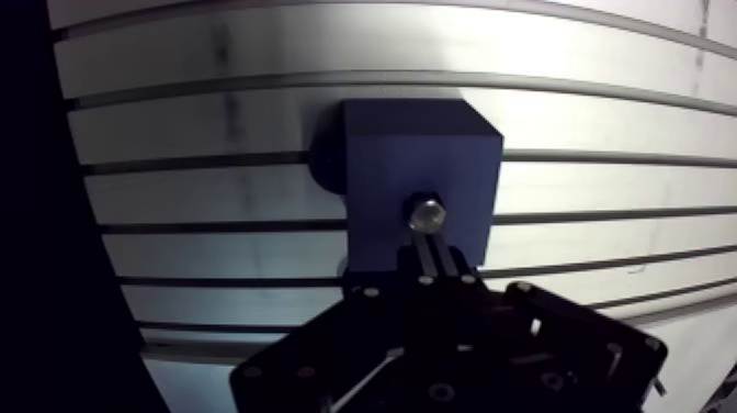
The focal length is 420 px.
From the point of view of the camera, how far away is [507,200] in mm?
283

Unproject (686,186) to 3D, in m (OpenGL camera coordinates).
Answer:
(0.291, 0.021, -0.282)

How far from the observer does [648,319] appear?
0.353 meters

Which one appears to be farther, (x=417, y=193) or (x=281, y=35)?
(x=281, y=35)

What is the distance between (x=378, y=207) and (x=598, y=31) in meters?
0.189

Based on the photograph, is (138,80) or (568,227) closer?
(138,80)

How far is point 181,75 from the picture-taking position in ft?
0.764

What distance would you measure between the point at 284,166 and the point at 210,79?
0.074 metres

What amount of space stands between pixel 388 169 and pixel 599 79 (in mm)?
172

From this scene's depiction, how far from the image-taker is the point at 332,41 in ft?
0.750

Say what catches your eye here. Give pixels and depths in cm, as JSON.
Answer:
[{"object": "blue block", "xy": [384, 154], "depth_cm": 19.0}]

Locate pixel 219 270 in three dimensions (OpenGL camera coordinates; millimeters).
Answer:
(-100, -45, -305)

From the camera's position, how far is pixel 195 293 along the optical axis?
0.316 meters

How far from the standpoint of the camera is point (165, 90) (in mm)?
243

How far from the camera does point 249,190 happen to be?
0.274 m

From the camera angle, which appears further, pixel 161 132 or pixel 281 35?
pixel 161 132

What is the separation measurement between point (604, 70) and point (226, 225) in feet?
0.939

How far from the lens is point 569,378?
0.081m
